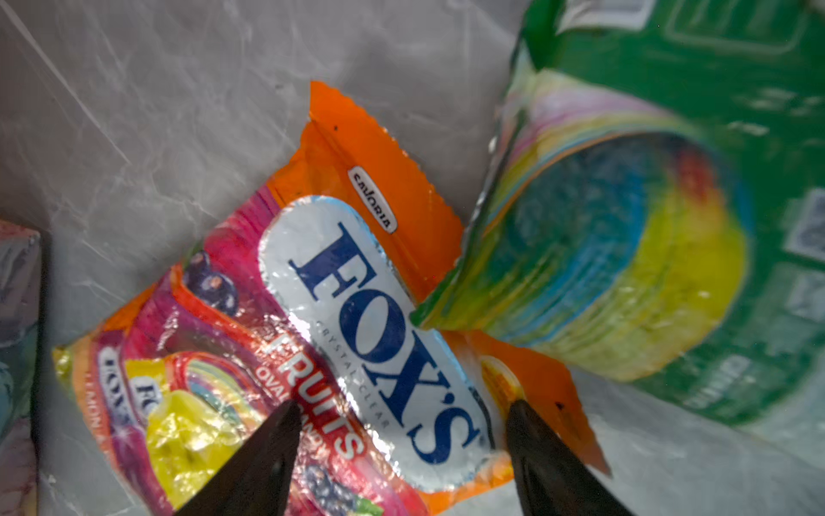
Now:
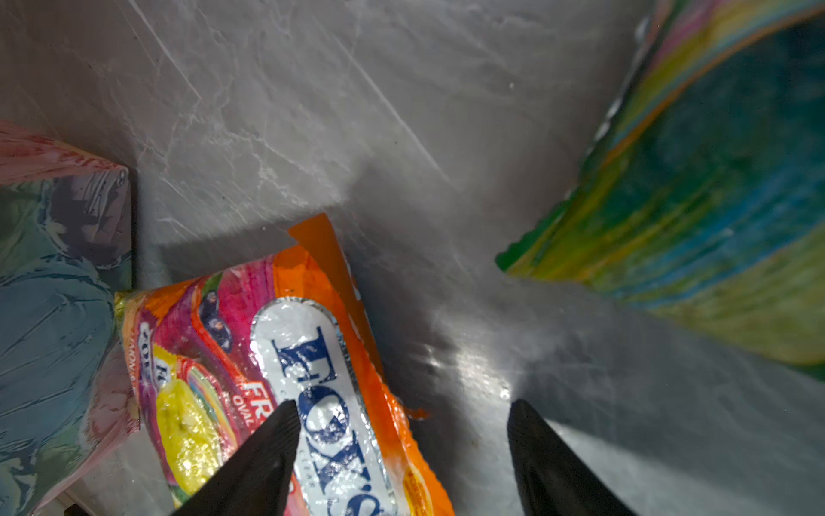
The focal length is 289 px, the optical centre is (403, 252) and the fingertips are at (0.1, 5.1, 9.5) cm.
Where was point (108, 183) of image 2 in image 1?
[13, 251]
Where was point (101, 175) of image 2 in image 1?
[5, 243]
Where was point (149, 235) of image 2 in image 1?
[62, 301]
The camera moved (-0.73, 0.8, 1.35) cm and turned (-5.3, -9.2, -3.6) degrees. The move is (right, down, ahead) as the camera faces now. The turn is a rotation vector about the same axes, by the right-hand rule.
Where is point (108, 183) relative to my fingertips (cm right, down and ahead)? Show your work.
In image 1: (13, 251)
Lens distortion: small, but non-square pixels can throw off triangulation
Depth ≈ 15.4 cm
Right of the camera ≈ -15.8 cm
Down from the camera ≈ -3.4 cm
Offset = (right, down, depth) - fingertips = (-15.8, -3.4, 15.4) - (0.1, 5.1, 9.5) = (-15.9, -8.5, 5.9) cm
Between the fingers? no
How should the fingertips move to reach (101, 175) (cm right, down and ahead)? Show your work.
In image 1: (5, 243)
Lens distortion: small, but non-square pixels can throw off triangulation
Depth ≈ 15.1 cm
Right of the camera ≈ -15.8 cm
Down from the camera ≈ -3.7 cm
Offset = (right, down, depth) - fingertips = (-15.8, -3.7, 15.1) - (0.1, 5.1, 9.5) = (-15.9, -8.8, 5.6) cm
Between the fingers? no
